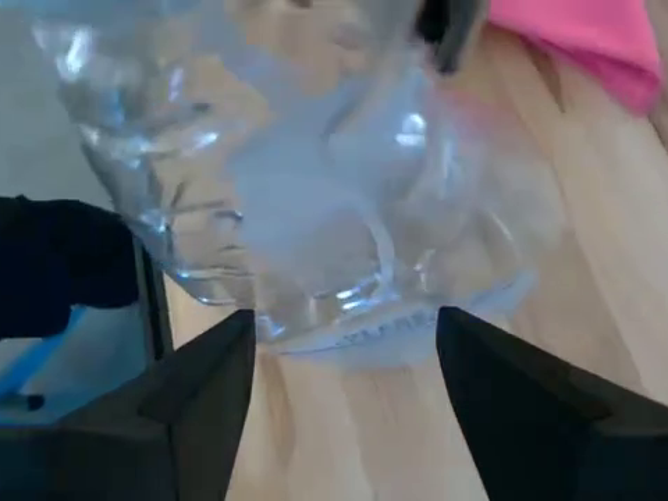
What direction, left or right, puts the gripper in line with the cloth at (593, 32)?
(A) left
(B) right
(B)
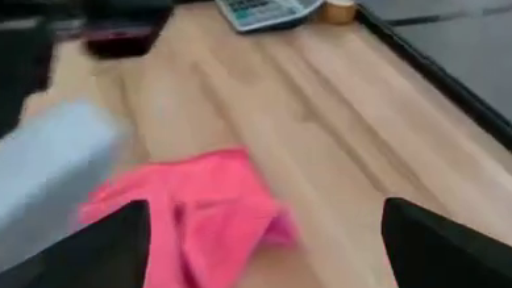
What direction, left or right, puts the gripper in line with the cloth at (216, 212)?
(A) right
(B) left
(B)
